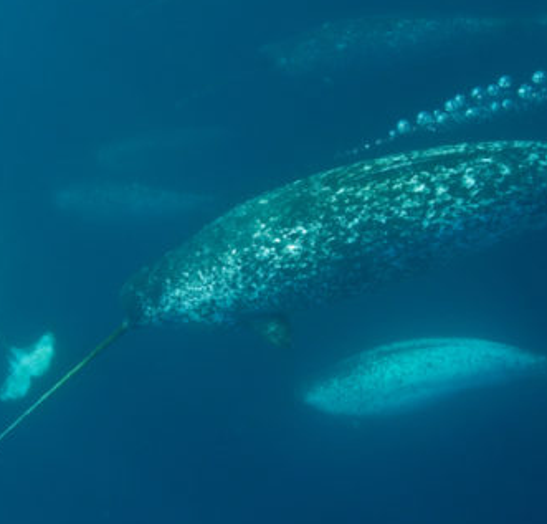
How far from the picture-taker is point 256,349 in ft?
28.8

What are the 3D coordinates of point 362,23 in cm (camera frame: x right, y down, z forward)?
(113, -303, 875)

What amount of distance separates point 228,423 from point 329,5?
5.67 metres

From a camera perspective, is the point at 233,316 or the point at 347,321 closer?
the point at 233,316

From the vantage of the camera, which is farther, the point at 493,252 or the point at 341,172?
the point at 493,252

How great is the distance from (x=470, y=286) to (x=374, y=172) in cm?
310

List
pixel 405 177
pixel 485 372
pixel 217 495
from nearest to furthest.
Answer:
pixel 405 177 < pixel 485 372 < pixel 217 495

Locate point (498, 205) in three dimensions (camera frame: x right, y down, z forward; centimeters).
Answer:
(177, -45, 560)

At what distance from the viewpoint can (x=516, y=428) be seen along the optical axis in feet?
27.6

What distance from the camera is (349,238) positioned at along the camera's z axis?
18.9 feet

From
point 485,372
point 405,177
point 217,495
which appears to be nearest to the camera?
point 405,177

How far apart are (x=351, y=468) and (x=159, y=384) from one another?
267cm

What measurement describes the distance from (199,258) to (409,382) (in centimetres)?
296

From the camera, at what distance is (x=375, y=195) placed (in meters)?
5.65

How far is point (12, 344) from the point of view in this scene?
916 centimetres

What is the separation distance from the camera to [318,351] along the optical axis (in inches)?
337

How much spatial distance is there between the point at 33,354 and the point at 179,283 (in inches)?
130

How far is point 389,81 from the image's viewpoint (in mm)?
8605

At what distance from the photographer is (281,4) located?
30.0 feet

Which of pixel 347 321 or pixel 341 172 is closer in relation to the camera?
pixel 341 172

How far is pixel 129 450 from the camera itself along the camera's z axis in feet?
31.5

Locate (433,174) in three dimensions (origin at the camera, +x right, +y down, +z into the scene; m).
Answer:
(1.27, -0.70, 5.57)

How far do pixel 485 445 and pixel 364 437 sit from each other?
1400 millimetres
